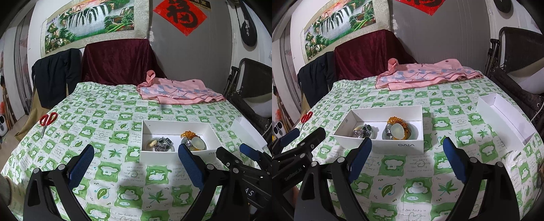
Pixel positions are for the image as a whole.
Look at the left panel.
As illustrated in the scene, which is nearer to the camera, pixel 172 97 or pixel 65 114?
pixel 65 114

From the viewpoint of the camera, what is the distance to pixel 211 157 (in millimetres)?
174

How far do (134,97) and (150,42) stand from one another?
0.504 m

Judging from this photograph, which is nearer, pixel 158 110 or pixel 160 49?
pixel 158 110

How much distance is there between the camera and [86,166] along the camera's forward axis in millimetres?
84

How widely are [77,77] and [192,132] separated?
0.797m

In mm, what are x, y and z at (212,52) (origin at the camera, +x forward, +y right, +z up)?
(558, 610, 514)

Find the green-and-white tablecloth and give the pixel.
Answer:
(108, 122)

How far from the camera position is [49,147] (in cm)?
19.8

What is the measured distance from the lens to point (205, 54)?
586 mm

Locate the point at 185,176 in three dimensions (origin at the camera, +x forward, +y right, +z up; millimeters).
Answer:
(163, 96, -118)

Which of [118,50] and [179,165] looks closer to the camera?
[179,165]

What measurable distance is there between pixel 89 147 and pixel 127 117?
0.766ft

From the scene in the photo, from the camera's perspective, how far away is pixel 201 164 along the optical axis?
6.7 centimetres

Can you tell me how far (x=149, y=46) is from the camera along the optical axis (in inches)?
19.00

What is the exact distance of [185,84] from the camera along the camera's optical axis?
68.0cm

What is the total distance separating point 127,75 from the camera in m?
0.570

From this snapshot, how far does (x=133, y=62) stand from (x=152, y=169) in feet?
1.745
